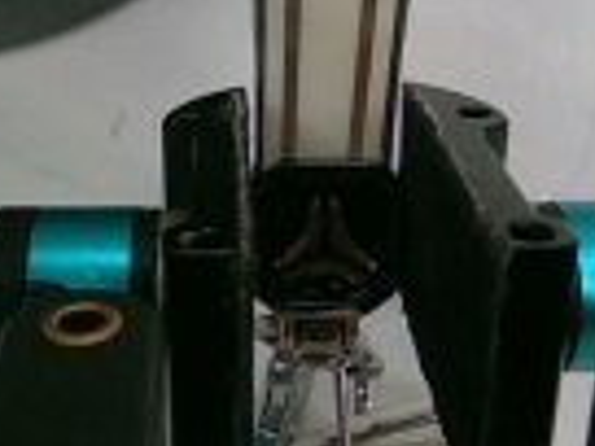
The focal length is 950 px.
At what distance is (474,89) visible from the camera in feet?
0.535

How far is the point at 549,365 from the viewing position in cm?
8.0

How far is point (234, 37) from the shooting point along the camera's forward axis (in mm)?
165

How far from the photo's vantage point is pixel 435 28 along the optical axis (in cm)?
16.5

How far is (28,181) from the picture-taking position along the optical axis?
16.4 centimetres

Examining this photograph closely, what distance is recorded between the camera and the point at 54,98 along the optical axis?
6.49 inches

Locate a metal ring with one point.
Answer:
(330, 400)

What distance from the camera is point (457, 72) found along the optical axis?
6.44 inches

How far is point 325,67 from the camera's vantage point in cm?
8.6
